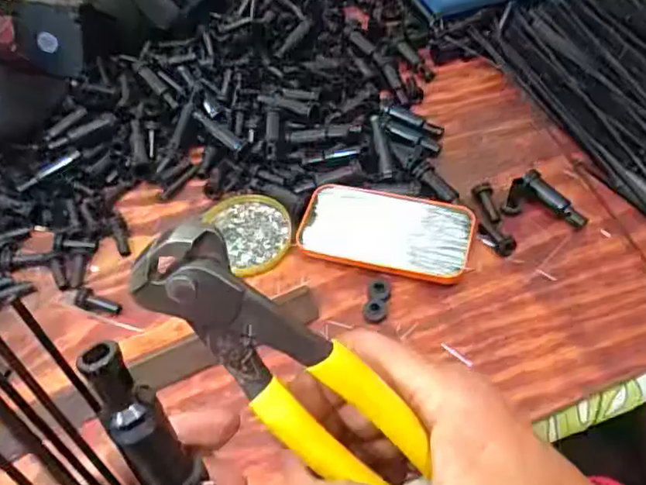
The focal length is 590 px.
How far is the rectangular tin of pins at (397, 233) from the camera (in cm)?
51.9
